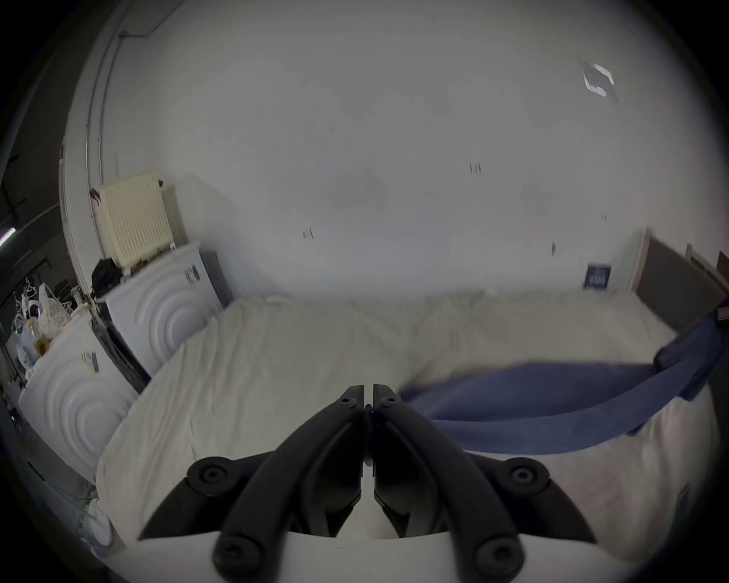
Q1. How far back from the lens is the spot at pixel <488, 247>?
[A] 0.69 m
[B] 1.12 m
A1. A

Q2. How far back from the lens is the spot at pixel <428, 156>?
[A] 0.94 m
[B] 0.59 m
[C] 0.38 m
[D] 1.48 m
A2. B

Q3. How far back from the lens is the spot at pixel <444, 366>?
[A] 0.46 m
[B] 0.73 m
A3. A

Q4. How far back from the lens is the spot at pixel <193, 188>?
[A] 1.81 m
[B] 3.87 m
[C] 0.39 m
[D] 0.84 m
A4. D

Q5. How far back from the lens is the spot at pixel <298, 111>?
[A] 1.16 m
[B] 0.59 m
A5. B

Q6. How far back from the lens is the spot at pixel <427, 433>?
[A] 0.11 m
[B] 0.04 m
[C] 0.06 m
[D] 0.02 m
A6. C

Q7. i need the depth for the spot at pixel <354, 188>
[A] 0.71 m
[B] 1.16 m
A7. A

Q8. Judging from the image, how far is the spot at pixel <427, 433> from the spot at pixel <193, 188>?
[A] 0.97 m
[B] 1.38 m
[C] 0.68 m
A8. B

